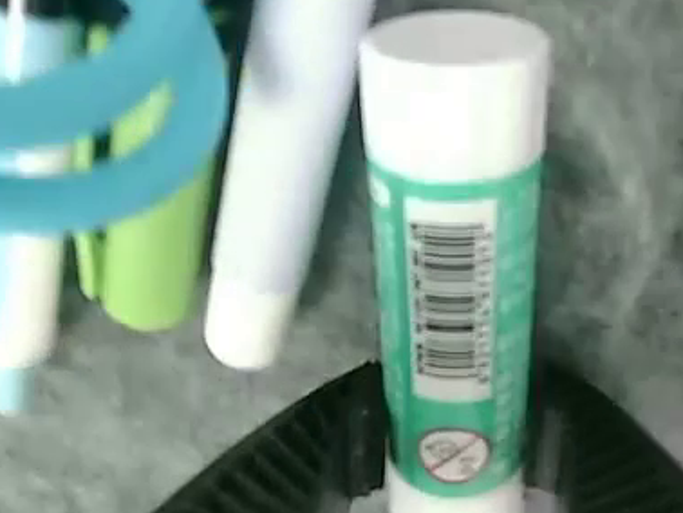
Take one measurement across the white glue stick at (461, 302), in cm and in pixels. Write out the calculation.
Physical size ≈ 1.9 cm
Opposite edges: (380, 302), (532, 302)
Size in pixels = 532 - 380 = 152 px
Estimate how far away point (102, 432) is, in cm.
13.1
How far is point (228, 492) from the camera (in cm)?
9.7
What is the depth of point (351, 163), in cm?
10.4
